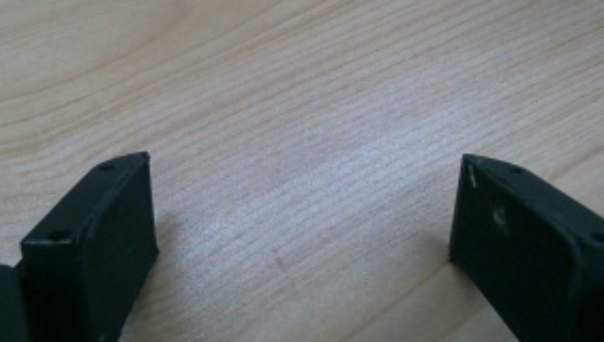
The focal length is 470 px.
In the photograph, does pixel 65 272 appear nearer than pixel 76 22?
Yes

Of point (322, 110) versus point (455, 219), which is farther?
point (322, 110)

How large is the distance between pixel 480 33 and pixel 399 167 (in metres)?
0.06

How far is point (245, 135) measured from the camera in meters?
0.12

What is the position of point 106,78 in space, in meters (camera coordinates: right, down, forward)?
(-0.055, -0.026, 0.124)

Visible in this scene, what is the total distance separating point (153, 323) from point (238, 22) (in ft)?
0.29

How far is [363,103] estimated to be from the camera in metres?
0.13

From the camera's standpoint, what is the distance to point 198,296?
0.326 ft

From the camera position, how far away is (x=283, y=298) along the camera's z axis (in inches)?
3.97

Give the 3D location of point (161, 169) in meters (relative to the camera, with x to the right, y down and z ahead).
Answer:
(-0.035, 0.000, 0.112)

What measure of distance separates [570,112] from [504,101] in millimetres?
18

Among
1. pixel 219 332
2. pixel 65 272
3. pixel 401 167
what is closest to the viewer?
pixel 65 272

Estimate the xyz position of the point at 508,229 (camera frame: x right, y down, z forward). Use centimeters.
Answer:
(3.4, 1.0, 8.0)

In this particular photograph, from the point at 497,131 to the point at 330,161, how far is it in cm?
4.5

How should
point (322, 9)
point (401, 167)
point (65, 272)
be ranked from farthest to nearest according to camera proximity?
point (322, 9), point (401, 167), point (65, 272)

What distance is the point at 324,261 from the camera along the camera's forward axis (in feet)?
0.35

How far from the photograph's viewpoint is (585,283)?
66mm

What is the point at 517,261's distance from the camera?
3.08 inches

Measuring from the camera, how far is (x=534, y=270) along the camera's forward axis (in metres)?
0.07

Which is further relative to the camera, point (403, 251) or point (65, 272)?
point (403, 251)

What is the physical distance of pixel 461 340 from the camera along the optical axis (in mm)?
100

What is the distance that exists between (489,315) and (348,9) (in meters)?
0.09

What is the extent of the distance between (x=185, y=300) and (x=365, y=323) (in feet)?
0.13
